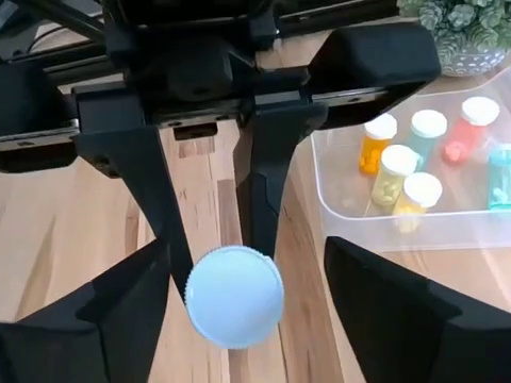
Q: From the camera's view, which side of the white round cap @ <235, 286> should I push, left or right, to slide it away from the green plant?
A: right
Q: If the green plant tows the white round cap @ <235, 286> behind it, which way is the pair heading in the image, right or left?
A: right
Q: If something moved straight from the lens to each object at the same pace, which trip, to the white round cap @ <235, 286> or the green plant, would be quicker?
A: the white round cap
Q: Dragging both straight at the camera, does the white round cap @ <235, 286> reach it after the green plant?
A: no
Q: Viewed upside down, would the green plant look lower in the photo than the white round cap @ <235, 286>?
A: yes
